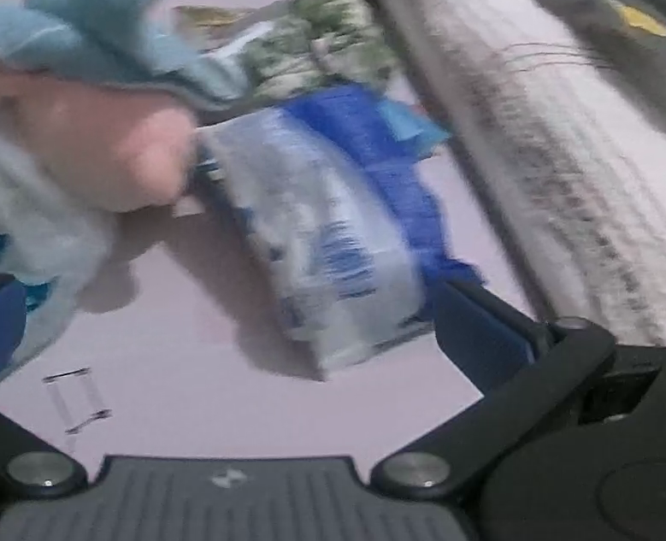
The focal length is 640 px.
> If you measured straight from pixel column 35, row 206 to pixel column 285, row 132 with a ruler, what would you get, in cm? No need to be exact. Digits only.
13
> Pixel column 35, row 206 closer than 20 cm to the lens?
No.
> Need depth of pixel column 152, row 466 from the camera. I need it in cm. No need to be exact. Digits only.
6
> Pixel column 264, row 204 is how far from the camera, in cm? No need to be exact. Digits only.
29
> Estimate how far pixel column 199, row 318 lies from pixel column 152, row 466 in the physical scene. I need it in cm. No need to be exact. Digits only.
25
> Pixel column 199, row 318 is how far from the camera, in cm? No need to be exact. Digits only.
31
